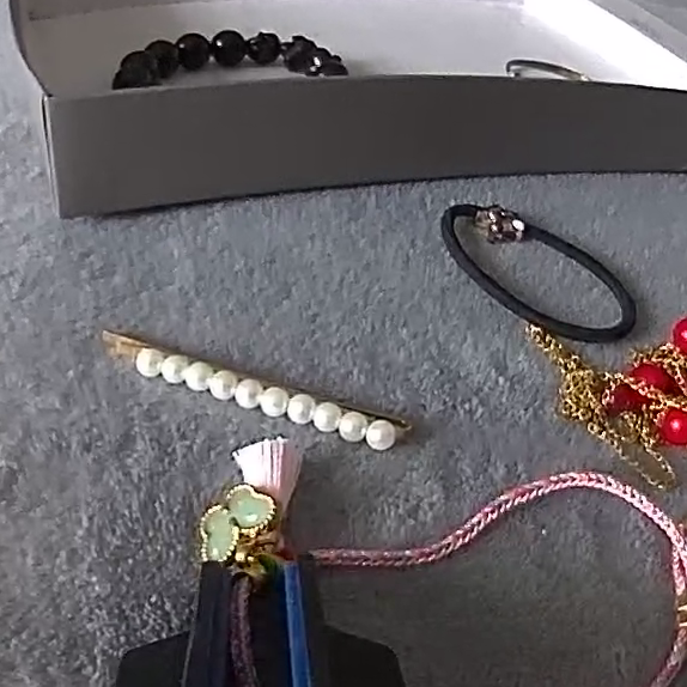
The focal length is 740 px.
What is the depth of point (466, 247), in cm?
19.5
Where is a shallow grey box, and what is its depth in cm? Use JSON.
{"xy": [424, 22], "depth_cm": 32.4}
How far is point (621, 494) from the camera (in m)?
0.14
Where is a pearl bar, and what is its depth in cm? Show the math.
Position in the image: (224, 384)
Opposite edges: (106, 347), (401, 438)
Size in pixels = √((401 - 106)² + (438 - 347)²) = 309 px
True size ≈ 6.6 cm
Distance = focal length × true size / size in pixels = 740 × 6.6 / 309 = 15.8 cm
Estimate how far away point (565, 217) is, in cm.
21.3
